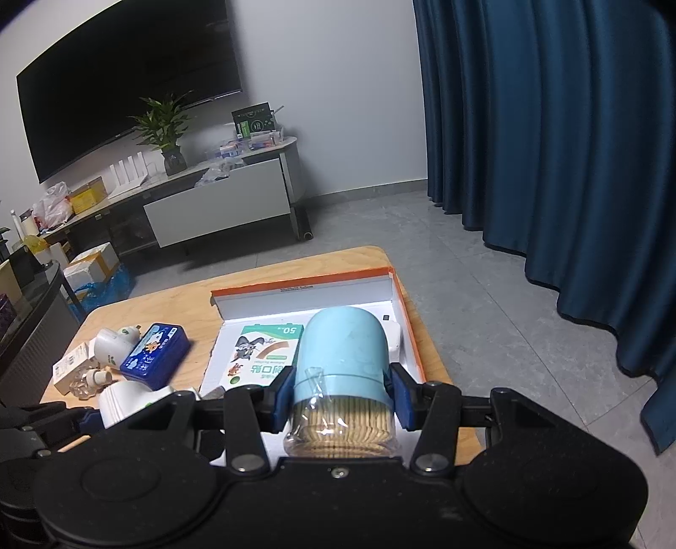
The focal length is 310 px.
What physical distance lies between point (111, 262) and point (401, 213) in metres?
1.41

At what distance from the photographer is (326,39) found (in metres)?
1.14

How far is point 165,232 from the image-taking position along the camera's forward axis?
113.7 centimetres

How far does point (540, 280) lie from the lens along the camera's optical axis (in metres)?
0.91

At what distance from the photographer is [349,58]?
1.21 meters

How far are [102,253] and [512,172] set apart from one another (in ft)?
5.52

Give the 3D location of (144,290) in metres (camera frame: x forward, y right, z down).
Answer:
(1.269, -0.912, -0.028)

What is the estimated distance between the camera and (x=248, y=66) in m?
1.17

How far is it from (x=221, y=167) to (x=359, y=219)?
27.30 inches

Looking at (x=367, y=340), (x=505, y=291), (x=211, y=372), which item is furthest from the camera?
(x=505, y=291)

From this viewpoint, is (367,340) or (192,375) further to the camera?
(192,375)

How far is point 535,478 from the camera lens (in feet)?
0.15

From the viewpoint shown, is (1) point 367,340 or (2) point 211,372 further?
(2) point 211,372

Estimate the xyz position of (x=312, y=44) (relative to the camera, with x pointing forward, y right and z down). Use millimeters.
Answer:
(1146, -132, -1206)

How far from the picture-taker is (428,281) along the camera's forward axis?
3.400ft

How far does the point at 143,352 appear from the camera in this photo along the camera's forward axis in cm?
32.0

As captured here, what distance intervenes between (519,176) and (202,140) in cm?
144.4
